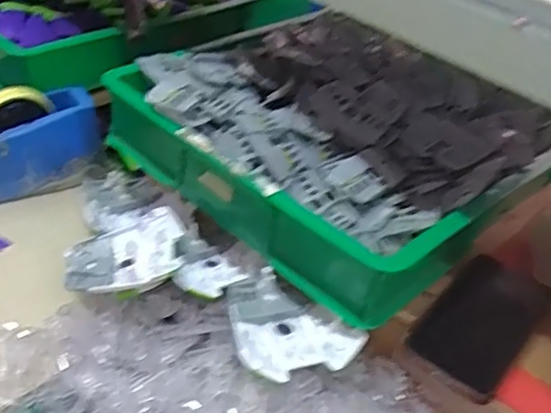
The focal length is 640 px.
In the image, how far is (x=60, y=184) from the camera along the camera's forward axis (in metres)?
0.743

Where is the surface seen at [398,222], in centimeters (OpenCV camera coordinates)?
(10.7, 1.5, 57.1)

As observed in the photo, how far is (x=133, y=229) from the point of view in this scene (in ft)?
2.075

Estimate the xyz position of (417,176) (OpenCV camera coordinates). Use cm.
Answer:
(13.1, -2.7, 60.7)

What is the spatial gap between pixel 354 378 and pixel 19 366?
287mm

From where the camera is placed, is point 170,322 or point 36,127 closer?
point 170,322

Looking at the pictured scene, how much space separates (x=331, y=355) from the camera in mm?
525

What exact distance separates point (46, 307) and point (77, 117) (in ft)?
0.792

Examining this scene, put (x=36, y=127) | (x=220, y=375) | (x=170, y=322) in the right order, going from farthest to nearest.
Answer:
(x=36, y=127)
(x=170, y=322)
(x=220, y=375)

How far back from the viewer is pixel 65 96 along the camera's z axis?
741 mm

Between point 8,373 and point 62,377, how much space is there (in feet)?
0.155

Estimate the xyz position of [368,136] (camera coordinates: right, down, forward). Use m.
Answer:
(0.088, -0.066, 0.621)

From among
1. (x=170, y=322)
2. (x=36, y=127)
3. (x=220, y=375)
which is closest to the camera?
(x=220, y=375)

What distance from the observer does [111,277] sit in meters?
0.592

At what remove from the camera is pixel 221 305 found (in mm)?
582

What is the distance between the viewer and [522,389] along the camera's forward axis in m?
0.506

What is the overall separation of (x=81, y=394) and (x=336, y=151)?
315 mm

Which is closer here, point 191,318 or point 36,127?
point 191,318

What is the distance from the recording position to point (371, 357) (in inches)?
21.33

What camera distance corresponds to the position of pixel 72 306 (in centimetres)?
59.3

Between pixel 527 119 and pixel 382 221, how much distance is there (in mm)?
234

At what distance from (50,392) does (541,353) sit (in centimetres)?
41.6

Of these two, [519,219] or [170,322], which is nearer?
[170,322]
